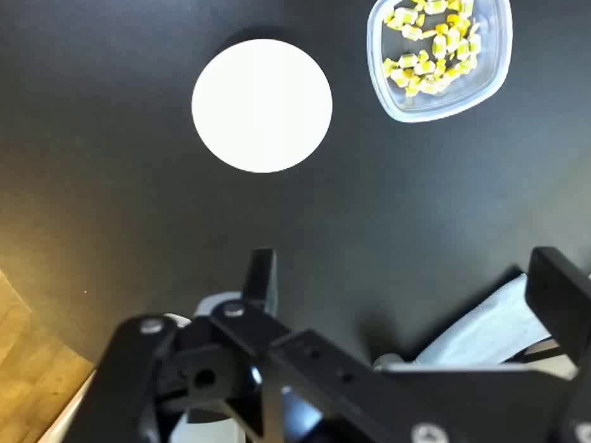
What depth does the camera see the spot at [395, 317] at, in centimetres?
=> 86.2cm
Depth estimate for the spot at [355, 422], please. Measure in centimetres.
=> 7.3cm
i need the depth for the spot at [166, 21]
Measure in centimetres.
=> 55.5cm
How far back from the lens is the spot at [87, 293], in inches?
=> 30.0in
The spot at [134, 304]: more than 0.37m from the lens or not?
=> Yes
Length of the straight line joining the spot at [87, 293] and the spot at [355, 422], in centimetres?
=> 77.3cm
